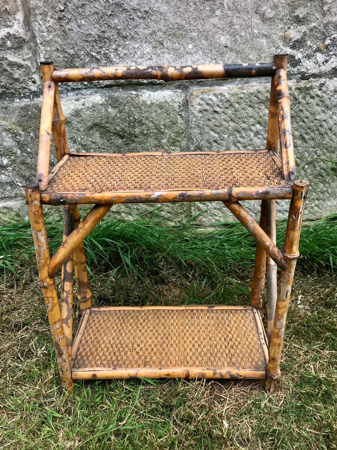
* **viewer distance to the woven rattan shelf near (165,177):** 990 mm
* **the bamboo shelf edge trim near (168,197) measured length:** 437 mm
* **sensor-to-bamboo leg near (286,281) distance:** 1005 mm
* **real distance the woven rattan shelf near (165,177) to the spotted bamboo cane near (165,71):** 204 mm
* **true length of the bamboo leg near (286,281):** 397 mm
